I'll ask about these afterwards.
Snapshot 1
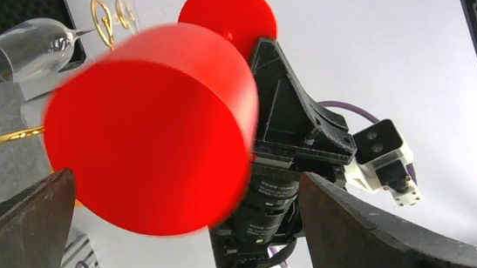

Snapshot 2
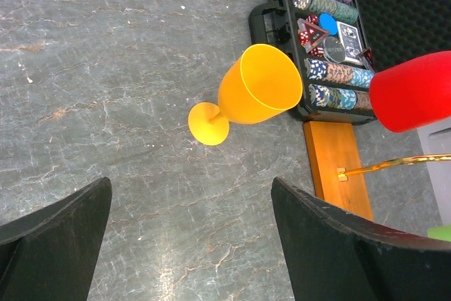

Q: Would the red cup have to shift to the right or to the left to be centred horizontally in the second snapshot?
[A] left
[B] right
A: A
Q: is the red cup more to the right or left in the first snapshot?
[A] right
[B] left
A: B
